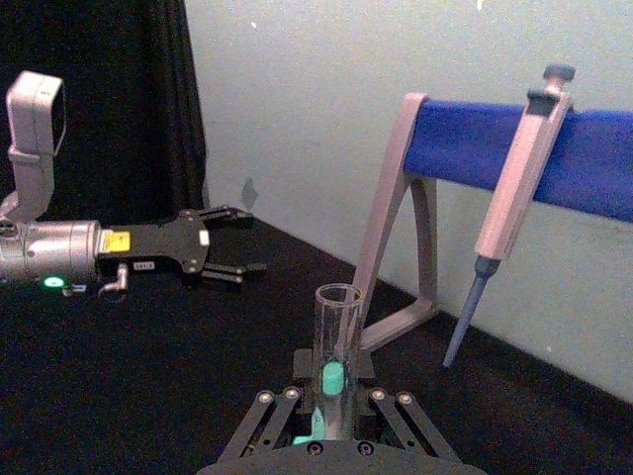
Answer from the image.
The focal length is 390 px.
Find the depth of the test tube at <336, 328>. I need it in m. 0.135 m
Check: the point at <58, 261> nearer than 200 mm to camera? no
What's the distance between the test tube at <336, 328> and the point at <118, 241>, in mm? 290 mm
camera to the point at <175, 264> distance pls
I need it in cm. 35.9 cm
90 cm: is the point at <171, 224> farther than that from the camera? no
